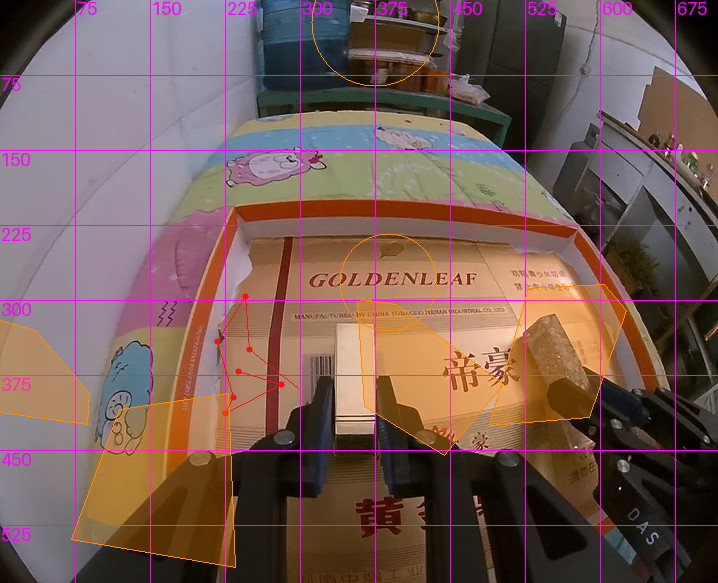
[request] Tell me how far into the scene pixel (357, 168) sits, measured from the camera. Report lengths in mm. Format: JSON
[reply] {"estimate_mm": 275}
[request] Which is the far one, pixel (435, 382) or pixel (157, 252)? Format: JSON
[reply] {"estimate": "pixel (157, 252)"}
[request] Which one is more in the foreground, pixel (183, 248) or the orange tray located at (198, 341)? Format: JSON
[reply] {"estimate": "orange tray located at (198, 341)"}
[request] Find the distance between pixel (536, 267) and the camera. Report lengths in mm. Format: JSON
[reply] {"estimate_mm": 195}
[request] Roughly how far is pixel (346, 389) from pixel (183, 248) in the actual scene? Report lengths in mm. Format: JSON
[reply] {"estimate_mm": 180}
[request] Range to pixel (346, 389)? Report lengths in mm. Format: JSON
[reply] {"estimate_mm": 113}
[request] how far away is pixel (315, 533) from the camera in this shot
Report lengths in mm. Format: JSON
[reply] {"estimate_mm": 91}
